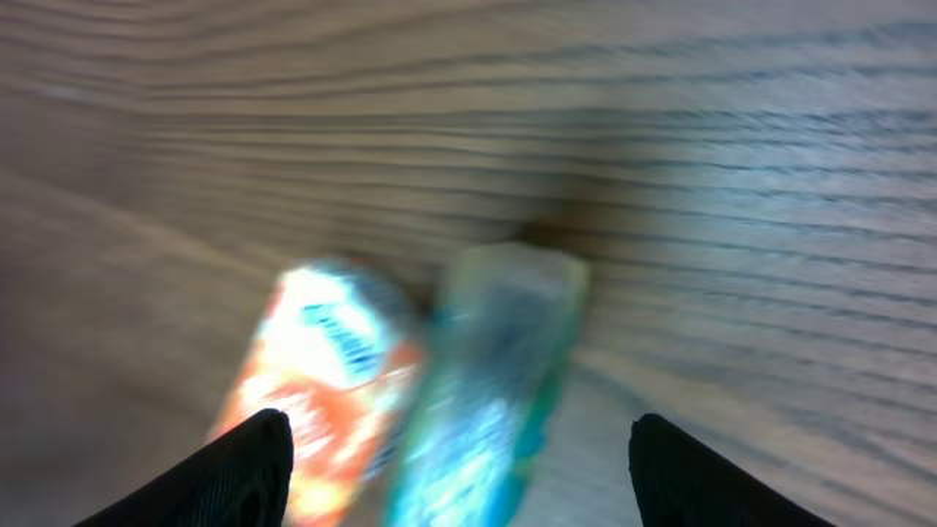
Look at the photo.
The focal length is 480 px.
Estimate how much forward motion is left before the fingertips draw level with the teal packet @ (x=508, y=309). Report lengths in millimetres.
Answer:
Around 15 mm to go.
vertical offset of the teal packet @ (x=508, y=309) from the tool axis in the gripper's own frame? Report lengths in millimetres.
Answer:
It's 20 mm up.
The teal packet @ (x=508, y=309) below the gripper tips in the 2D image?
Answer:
No.
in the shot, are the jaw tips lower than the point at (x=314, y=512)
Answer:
No.
